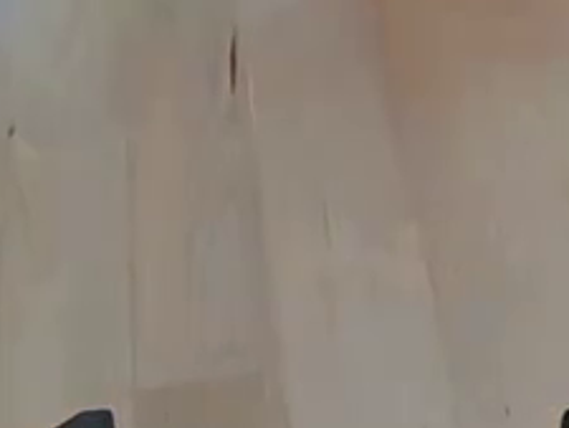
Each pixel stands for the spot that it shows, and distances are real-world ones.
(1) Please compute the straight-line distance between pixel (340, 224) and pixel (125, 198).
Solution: 76 mm
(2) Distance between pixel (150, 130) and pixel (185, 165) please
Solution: 23 mm
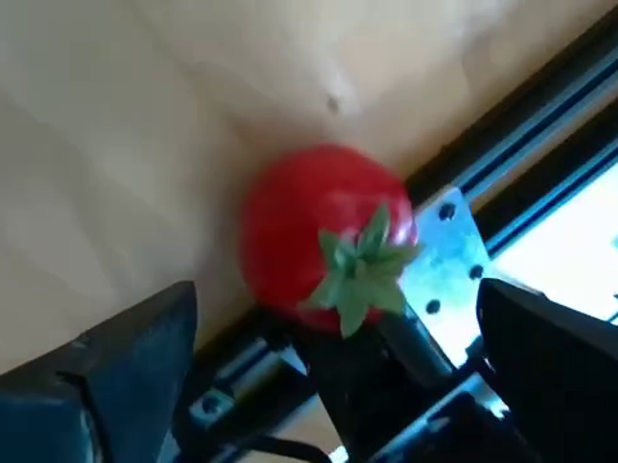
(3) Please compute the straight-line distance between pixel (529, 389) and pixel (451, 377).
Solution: 73 mm
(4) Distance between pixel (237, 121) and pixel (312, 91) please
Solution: 33 mm
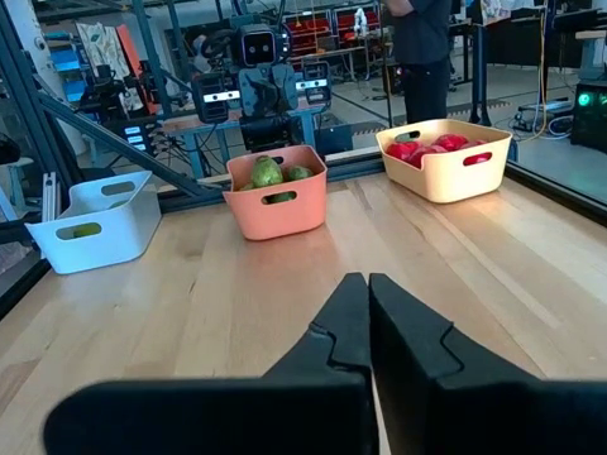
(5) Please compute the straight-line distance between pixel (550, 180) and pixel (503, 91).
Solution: 4357 mm
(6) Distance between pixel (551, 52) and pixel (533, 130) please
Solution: 945 mm
